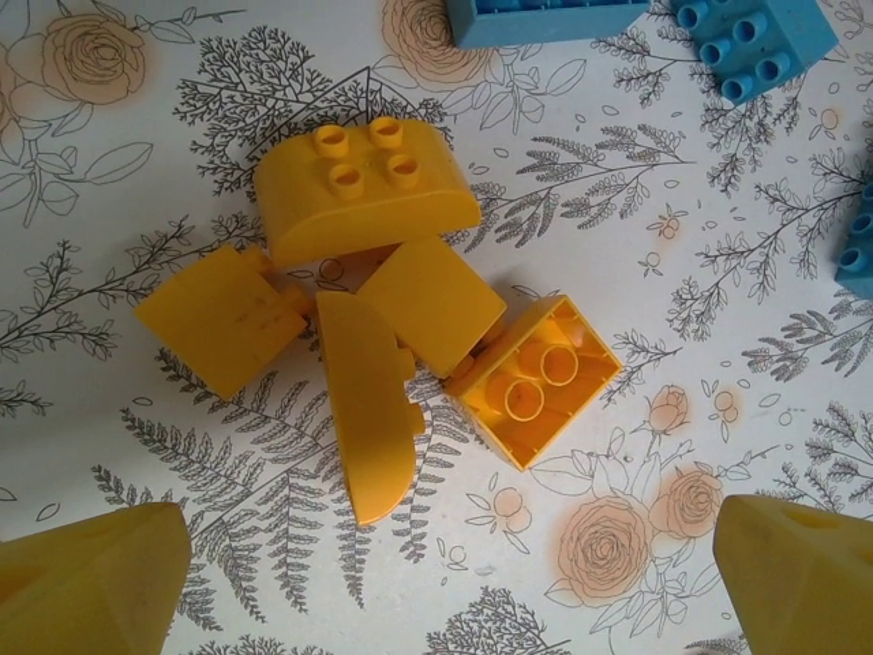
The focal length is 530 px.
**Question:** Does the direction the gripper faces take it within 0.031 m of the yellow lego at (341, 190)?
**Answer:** No

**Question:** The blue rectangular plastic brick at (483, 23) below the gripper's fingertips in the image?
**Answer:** No

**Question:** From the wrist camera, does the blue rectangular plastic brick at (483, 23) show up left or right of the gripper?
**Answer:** right

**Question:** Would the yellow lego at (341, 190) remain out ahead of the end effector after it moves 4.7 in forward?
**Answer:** No

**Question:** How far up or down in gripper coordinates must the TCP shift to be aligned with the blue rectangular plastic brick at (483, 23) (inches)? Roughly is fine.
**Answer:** 3 up

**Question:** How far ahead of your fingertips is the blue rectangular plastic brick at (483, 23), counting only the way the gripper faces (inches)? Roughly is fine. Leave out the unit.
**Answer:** 5

